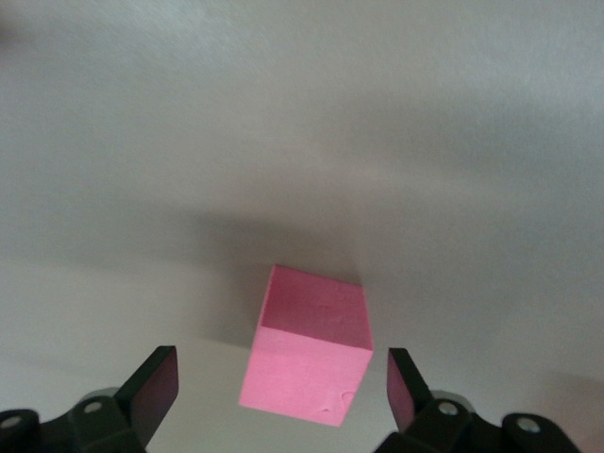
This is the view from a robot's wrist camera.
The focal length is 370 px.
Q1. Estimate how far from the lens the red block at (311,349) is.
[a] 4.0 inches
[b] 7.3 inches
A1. [b] 7.3 inches

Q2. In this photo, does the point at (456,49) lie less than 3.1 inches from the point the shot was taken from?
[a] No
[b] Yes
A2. [a] No

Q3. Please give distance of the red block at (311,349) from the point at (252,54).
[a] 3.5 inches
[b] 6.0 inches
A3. [b] 6.0 inches

